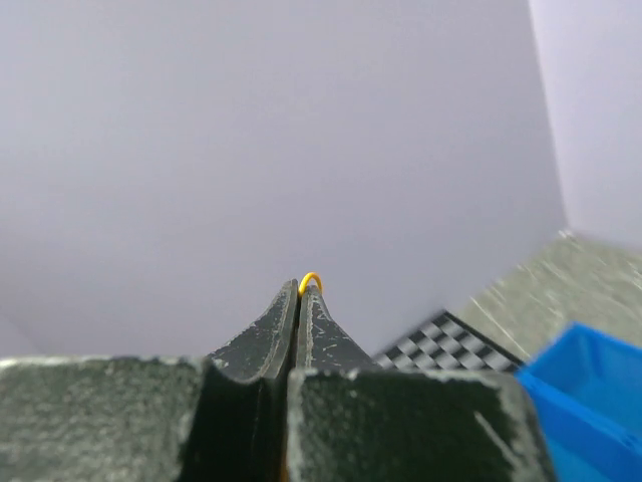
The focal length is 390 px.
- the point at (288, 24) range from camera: 68.6cm.
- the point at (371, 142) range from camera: 81.0cm.
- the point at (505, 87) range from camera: 89.5cm.
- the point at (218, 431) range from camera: 4.2cm.
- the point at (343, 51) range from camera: 73.7cm.
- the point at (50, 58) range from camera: 57.6cm.
